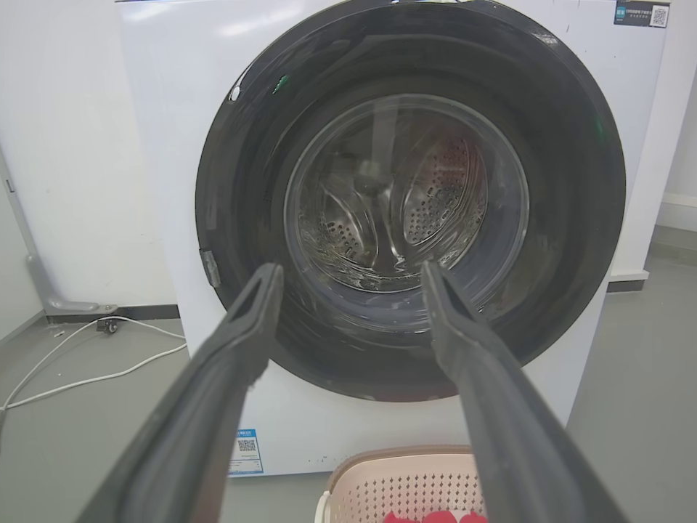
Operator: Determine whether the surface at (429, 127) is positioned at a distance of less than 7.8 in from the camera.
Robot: no
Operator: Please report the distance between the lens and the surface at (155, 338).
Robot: I'd say 1102 mm.
